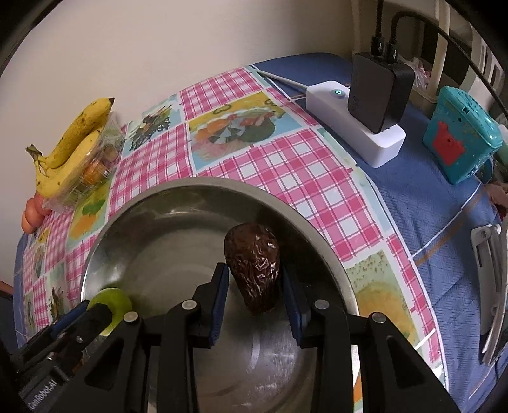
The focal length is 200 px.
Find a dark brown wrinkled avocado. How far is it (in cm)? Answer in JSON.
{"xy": [254, 264], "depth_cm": 10.7}
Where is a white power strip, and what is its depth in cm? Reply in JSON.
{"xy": [356, 121], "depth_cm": 14.6}
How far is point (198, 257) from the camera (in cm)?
15.1
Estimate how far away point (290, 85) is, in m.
0.23
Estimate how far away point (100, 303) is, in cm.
11.1
